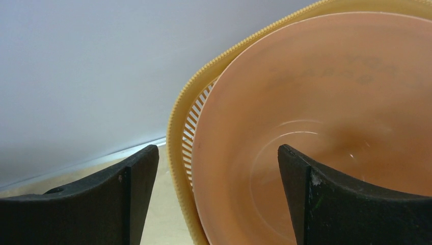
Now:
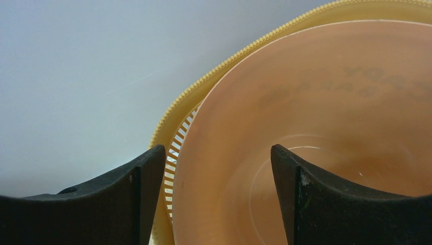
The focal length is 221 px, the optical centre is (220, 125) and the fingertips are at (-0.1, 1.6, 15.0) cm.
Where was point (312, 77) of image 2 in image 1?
[317, 61]
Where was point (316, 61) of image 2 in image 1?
[322, 47]
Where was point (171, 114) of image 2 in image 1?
[188, 90]
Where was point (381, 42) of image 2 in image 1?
[380, 33]
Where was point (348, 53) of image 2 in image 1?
[350, 42]
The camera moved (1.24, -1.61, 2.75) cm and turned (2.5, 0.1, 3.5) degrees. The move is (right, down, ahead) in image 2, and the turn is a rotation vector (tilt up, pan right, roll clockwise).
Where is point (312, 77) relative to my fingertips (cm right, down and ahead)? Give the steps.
Match in image 1: (317, 61)
Lens distortion: small, but there's too little parallax to triangulate reliably
Estimated depth ≈ 15.8 cm
Right of the camera = (x − centre x) × depth / focal length = (312 − 220) × 15.8 / 221 = 6.6 cm
Down from the camera = (y − centre y) × depth / focal length = (77 − 125) × 15.8 / 221 = -3.4 cm
From the fingertips = (right, down, depth) − fingertips = (6.6, -3.4, 15.8) − (-0.1, 1.6, 15.0) = (6.7, -5.0, 0.8) cm
Would closing now pinch that exact spot? no
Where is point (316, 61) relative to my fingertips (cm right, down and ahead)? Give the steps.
Match in image 1: (322, 47)
Lens distortion: small
Corrected for the turn = (322, 47) rotated by (-2.5, -0.1, -3.5) degrees = (315, 52)
Shift in y = 52 − 61 = -9 px, too small to triangulate
Estimated depth ≈ 15.1 cm
Right of the camera = (x − centre x) × depth / focal length = (316 − 220) × 15.1 / 221 = 6.6 cm
Down from the camera = (y − centre y) × depth / focal length = (61 − 125) × 15.1 / 221 = -4.4 cm
From the fingertips = (right, down, depth) − fingertips = (6.6, -4.4, 15.1) − (-0.1, 1.6, 15.0) = (6.7, -6.0, 0.1) cm
Would closing now pinch that exact spot? no
